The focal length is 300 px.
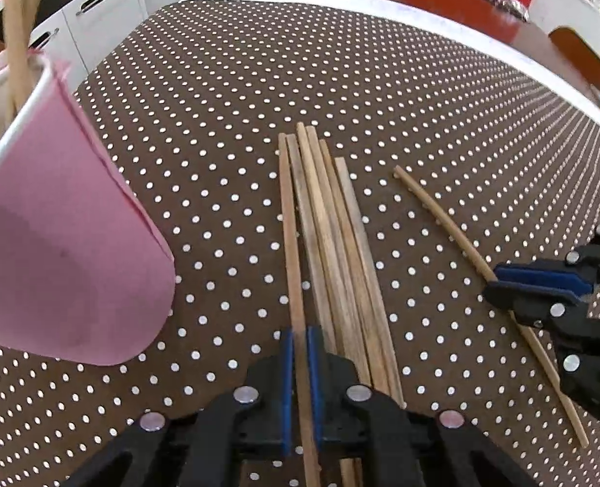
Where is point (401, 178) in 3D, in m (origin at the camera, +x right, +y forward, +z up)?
(0.059, 0.167, 0.039)

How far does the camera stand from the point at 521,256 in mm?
152

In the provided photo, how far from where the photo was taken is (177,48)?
0.736 ft

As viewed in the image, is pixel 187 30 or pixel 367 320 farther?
pixel 187 30

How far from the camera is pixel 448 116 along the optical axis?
199 mm

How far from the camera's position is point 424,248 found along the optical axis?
15.0 cm

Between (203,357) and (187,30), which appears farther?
(187,30)

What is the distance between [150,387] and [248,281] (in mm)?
69

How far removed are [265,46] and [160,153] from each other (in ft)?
0.479

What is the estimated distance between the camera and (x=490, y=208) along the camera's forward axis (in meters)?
0.165

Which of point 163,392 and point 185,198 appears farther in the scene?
point 185,198

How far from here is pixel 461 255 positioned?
0.150 meters

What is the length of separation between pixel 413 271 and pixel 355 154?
77 mm

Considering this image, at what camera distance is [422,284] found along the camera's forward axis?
0.463ft

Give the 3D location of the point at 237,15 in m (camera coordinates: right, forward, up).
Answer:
(-0.068, 0.259, 0.256)

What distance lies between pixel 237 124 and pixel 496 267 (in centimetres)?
18.0

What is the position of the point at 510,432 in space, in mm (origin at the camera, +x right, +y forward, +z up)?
(114, 107, -99)

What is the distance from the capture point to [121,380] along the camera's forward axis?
0.113 metres

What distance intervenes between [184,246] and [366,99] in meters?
0.160

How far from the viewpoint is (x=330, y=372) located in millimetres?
92

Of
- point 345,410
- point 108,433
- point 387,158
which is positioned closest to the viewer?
point 345,410

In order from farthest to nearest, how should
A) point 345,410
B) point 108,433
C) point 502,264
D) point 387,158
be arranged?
point 387,158
point 502,264
point 108,433
point 345,410

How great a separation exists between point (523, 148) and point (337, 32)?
0.207m
